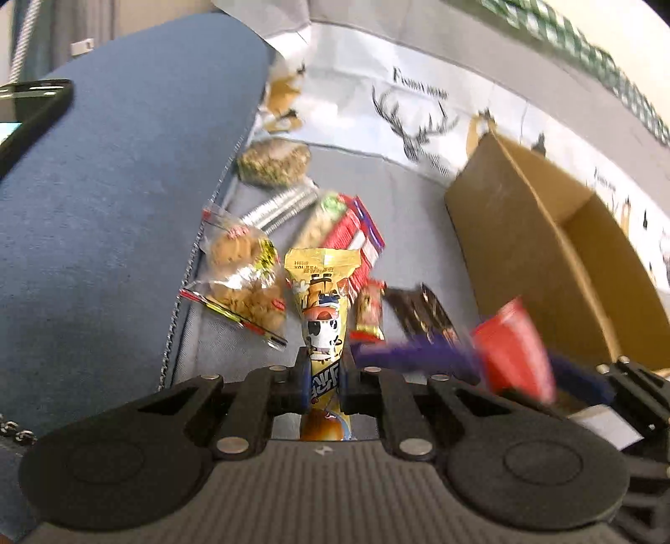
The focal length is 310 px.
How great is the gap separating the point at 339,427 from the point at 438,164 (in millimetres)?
475

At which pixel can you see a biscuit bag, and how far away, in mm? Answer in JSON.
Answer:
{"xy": [243, 275], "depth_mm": 221}

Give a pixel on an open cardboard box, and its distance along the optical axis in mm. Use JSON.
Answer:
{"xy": [557, 260], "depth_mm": 230}

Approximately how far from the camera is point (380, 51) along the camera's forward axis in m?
0.438

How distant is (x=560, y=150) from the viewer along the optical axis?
54.0cm

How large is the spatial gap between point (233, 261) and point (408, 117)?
0.469 meters

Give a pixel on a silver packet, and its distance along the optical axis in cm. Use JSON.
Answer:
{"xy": [280, 206], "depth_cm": 31.5}

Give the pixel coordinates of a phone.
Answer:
[29, 112]

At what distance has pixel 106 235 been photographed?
107 millimetres

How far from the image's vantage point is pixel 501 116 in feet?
1.670

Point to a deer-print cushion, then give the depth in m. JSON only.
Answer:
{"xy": [418, 121], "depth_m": 0.521}

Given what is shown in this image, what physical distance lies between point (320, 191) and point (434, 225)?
0.499 ft

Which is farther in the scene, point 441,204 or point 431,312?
point 441,204

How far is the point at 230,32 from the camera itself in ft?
0.930

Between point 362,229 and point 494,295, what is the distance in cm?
16.2

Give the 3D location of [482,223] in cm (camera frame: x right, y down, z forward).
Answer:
(18.9, -6.9, 33.9)

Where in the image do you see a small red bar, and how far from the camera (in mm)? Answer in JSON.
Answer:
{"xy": [371, 312], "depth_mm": 265}

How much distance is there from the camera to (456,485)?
4.6 centimetres

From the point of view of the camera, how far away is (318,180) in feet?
1.214

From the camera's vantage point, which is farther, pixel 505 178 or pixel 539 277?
pixel 505 178

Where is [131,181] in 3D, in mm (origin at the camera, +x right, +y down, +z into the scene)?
(-94, -48, 124)

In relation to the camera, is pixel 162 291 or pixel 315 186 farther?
pixel 315 186

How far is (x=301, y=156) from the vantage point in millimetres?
346
